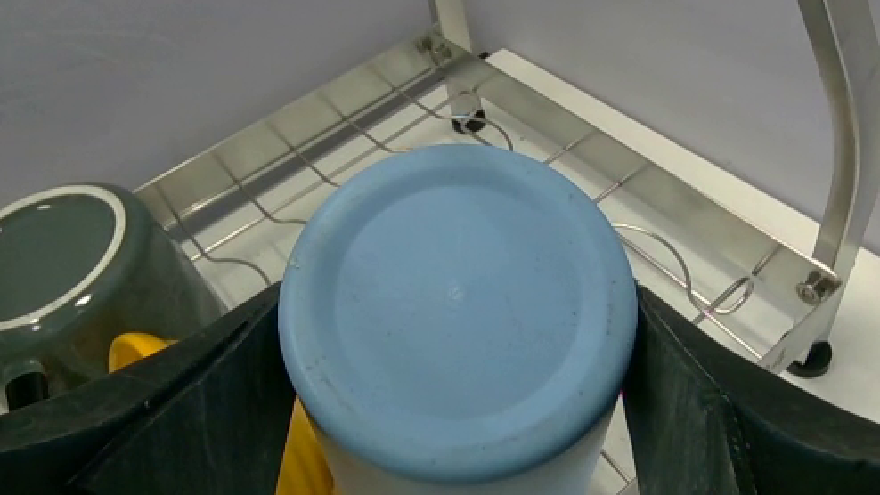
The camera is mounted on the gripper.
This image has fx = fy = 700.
Is it accurate to tell a viewer of this photo that the light blue cup sits on the left side of the dark green-grey mug?
Answer: no
The arm sets a ruler down so it separates the light blue cup from the dark green-grey mug. Which side of the ruler is the dark green-grey mug on in the image, left or right?
Answer: left
